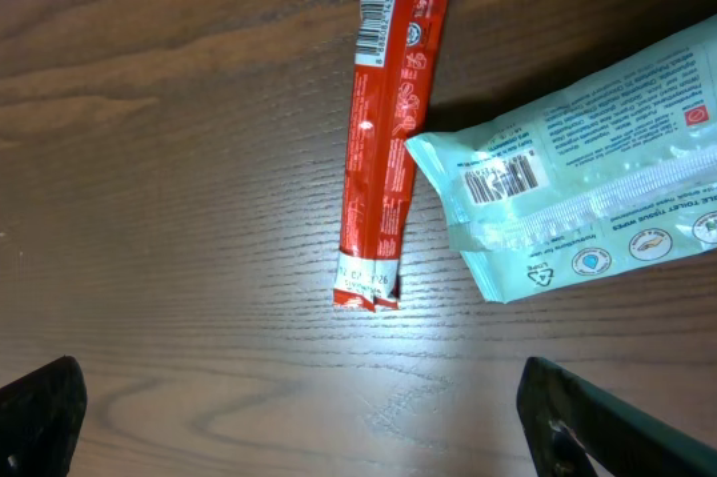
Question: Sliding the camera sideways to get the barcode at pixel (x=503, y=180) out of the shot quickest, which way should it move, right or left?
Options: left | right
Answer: left

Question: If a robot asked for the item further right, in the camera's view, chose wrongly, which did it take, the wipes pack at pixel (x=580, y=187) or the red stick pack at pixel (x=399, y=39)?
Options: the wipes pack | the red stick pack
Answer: the red stick pack

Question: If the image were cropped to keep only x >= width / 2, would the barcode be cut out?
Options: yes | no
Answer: no

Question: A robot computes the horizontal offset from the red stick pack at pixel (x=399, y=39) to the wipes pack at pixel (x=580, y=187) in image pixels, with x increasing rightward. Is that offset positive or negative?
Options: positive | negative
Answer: positive

